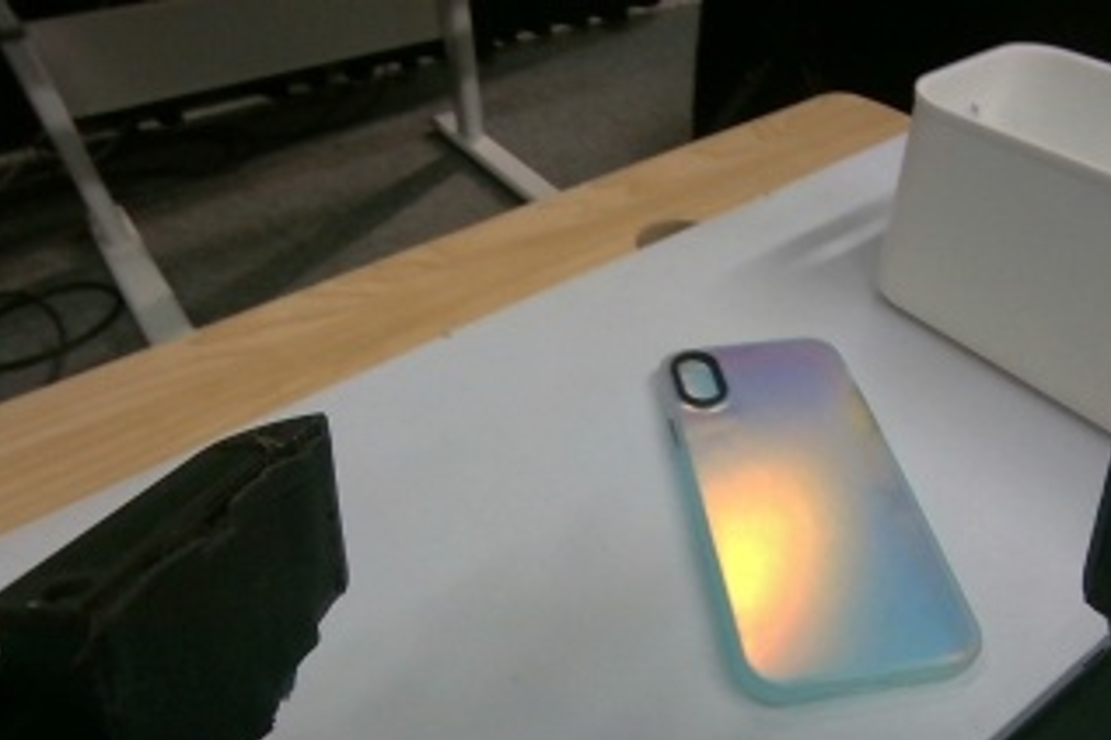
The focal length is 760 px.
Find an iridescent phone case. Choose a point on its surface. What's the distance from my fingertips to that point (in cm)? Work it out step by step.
Where the fingertips would meet: at (710, 433), depth ~ 11.2 cm
Iridescent phone case: at (808, 514), depth ~ 25.4 cm
Forward = object depth - fingertip depth = 25.4 - 11.2 = 14.2 cm
Right of the fingertips ~ 4.5 cm
Down from the fingertips ~ 3.0 cm
Straight-line distance = sqrt(forward**2 + right**2 + down**2) = sqrt(14.2**2 + 4.5**2 + 3.0**2) = 15.2 cm
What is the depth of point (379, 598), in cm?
23.2
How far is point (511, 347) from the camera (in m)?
0.317
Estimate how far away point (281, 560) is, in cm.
7.4
